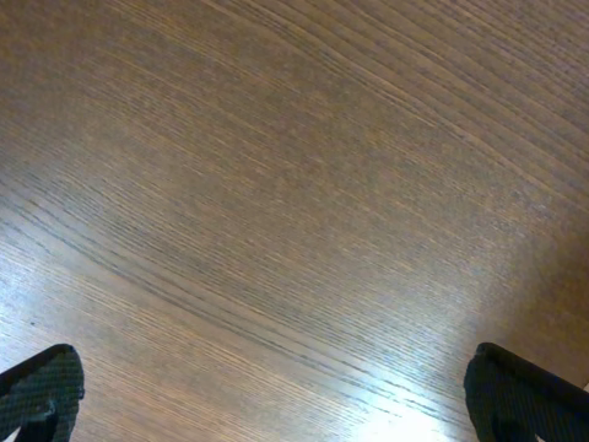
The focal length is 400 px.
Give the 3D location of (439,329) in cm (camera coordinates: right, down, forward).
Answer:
(8.9, 6.7, 24.7)

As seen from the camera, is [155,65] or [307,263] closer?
[155,65]

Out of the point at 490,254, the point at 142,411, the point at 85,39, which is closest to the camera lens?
the point at 85,39

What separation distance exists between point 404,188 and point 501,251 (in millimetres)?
69

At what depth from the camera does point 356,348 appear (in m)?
0.251

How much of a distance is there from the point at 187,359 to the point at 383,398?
0.130 meters

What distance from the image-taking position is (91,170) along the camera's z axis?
0.226 metres

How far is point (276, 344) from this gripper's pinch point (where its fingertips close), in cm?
16.3

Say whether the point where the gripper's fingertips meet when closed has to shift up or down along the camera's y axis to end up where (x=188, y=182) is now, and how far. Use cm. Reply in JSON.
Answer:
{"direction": "up", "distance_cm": 5.6}

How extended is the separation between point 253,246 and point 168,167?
0.066m

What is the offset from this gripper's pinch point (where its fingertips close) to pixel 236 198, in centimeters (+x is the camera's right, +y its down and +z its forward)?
(-3.0, -4.7, 13.4)

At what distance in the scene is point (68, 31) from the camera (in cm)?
20.7

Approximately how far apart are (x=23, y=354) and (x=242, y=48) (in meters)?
0.240

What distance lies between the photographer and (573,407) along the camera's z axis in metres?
0.065

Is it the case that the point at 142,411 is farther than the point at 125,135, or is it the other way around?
the point at 142,411

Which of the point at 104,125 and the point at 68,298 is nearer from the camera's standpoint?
the point at 104,125

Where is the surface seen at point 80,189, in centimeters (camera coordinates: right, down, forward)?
(-12.6, -1.8, 22.9)

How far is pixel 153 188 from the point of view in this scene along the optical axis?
0.228 meters

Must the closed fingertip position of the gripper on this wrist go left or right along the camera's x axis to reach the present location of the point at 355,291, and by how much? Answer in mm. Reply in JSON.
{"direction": "right", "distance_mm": 40}

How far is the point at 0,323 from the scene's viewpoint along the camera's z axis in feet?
0.825

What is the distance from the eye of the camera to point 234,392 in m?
0.261

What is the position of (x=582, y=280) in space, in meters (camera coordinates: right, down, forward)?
(0.169, 0.035, 0.238)

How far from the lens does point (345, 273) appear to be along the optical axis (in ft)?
0.784

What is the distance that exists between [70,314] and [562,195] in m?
0.303

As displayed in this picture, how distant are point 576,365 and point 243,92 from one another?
0.857ft

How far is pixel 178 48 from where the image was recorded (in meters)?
0.209

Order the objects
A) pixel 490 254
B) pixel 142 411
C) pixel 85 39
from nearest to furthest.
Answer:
pixel 85 39 → pixel 490 254 → pixel 142 411
